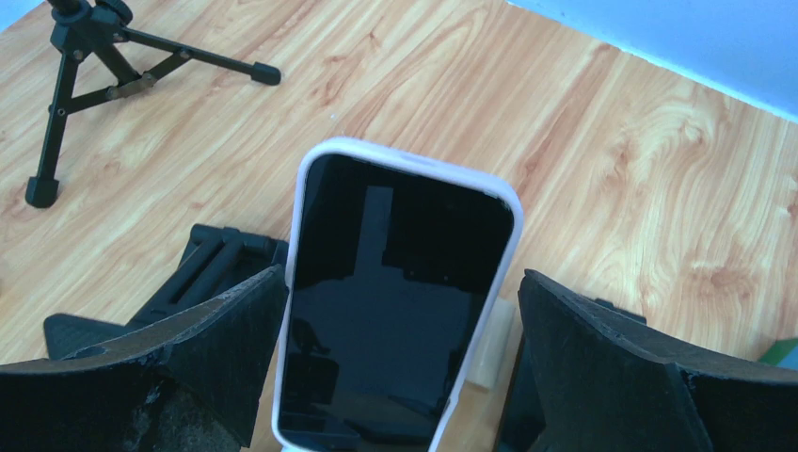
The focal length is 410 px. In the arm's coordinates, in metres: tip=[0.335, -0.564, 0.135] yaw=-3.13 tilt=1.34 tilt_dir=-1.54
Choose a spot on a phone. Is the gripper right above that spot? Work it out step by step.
Phone: pixel (408, 220)
Where the gripper would land: (402, 277)
Offset right in the image ≈ 0.003 m
Offset up in the image ≈ 0.010 m
Image right, in the arm's axes = (cos(yaw), sin(yaw)) = (cos(-3.13), sin(-3.13)) = (-1.000, -0.012)
Image up, in the arm's axes = (-sin(yaw), cos(yaw)) = (0.012, -1.000)
Move = offset right × image right + offset up × image up = 0.003 × (-1.000, -0.012) + 0.010 × (0.012, -1.000) = (-0.003, -0.010) m
Target = tip + move = (0.335, -0.564) + (-0.003, -0.010) = (0.332, -0.574) m
Length of the move = √((-0.003)² + (-0.010)²) = 0.010 m
Lined up (within 0.02 m)? 0.010 < 0.02, so yes
